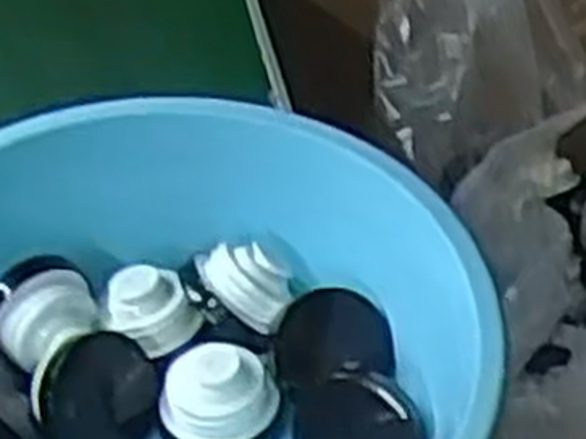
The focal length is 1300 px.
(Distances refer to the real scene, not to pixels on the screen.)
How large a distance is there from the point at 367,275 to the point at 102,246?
0.168 meters

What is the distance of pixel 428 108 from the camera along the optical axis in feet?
3.712

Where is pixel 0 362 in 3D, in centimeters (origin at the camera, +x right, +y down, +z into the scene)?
(-17.5, 8.5, 77.8)

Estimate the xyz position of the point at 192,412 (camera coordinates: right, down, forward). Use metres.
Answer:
(-0.058, 0.111, 0.750)

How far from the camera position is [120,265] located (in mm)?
826

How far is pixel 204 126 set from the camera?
31.28 inches

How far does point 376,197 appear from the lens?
770 millimetres

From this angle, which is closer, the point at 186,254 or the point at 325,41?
the point at 186,254

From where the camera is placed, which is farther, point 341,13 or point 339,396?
point 341,13

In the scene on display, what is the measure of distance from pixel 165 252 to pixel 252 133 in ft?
0.326

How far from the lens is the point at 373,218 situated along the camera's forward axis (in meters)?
0.774

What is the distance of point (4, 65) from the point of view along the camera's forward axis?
1252 millimetres

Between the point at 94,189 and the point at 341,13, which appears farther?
the point at 341,13

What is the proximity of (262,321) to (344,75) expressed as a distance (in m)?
0.537

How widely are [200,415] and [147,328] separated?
7.1cm

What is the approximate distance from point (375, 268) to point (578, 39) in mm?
496

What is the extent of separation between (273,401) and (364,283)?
0.295 ft

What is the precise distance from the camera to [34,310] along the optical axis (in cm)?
77.1

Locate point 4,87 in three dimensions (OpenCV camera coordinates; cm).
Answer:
(-27.7, -12.6, 126.1)

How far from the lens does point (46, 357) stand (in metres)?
0.765

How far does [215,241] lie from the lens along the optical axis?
82.4 cm
